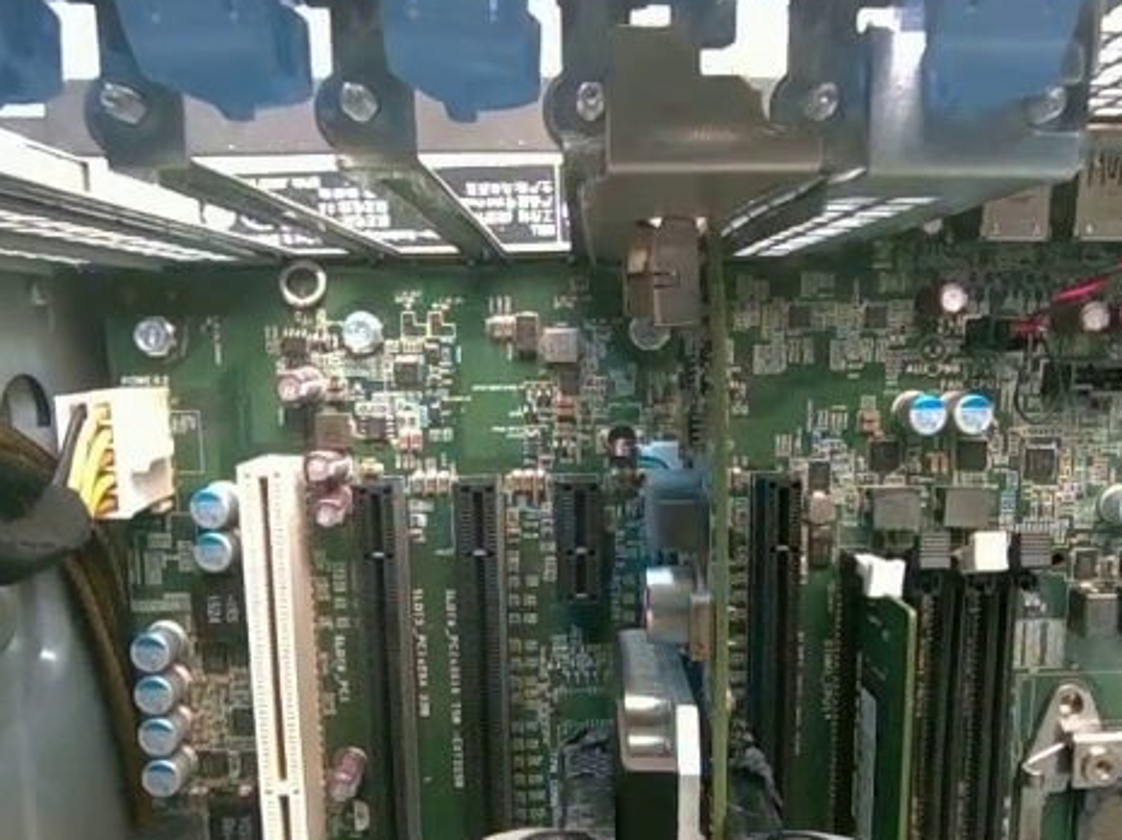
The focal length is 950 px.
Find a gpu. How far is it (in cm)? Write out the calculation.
Position in the image: (657, 821)
Edges: (616, 831), (703, 831)
Apparent span = 703 - 616 = 87 px
Real span ~ 1.2 cm
Distance from the camera = focal length * real span / apparent span = 950 * 1.2 / 87 = 13.1 cm
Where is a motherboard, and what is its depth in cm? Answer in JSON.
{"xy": [1004, 491], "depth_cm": 20.2}
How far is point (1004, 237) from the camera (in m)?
0.179
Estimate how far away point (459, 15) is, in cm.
7.1
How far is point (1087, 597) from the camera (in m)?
0.199
